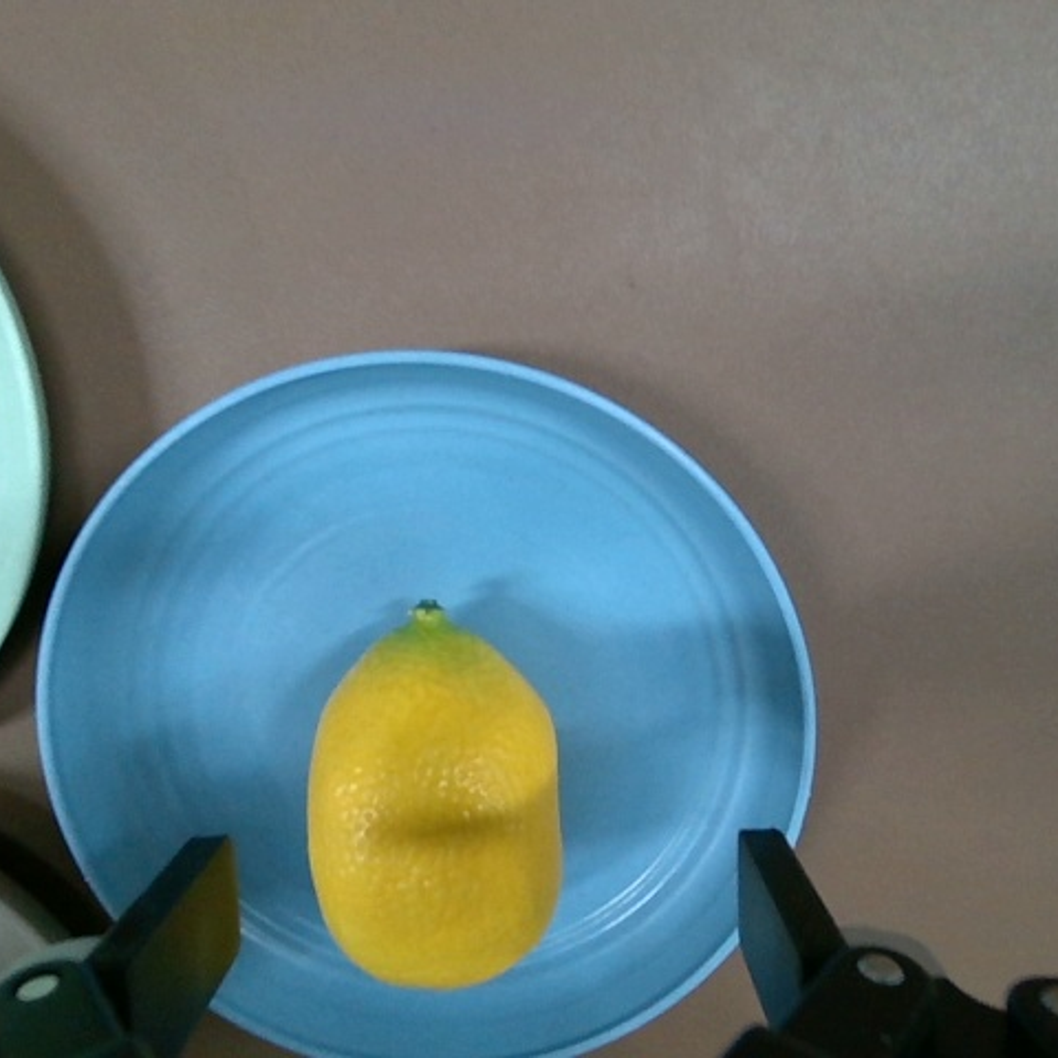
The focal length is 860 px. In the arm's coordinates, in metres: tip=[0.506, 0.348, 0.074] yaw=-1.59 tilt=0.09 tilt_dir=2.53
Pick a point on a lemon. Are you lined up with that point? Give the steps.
Lemon: pixel (435, 765)
Going straight down, the gripper lands at: (496, 804)
Error right in the picture ≈ -0.013 m
Error up in the picture ≈ 0.009 m
Picture right, in the arm's axes = (cos(yaw), sin(yaw)) = (cos(-1.59), sin(-1.59)) = (-0.019, -1.000)
Picture up, in the arm's axes = (-sin(yaw), cos(yaw)) = (1.000, -0.019)
Move = error right × picture right + error up × picture up = -0.013 × (-0.019, -1.000) + 0.009 × (1.000, -0.019) = (0.009, 0.013) m
Goal = tip + move = (0.506, 0.348) + (0.009, 0.013) = (0.515, 0.361) m
Distance to move = √(0.009² + 0.013²) = 0.016 m
Lined up (within 0.02 m)? 0.016 < 0.02, so yes
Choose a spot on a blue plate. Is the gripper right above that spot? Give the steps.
Blue plate: pixel (347, 490)
Going straight down, the gripper lands at: (496, 804)
Error right in the picture ≈ -0.041 m
Error up in the picture ≈ 0.059 m
Picture right, in the arm's axes = (cos(yaw), sin(yaw)) = (cos(-1.59), sin(-1.59)) = (-0.019, -1.000)
Picture up, in the arm's axes = (-sin(yaw), cos(yaw)) = (1.000, -0.019)
Move = error right × picture right + error up × picture up = -0.041 × (-0.019, -1.000) + 0.059 × (1.000, -0.019) = (0.060, 0.040) m
Goal = tip + move = (0.506, 0.348) + (0.060, 0.040) = (0.566, 0.388) m
Distance to move = √(0.060² + 0.040²) = 0.072 m
Lined up (within 0.02 m)? 0.072 ≥ 0.02, so no
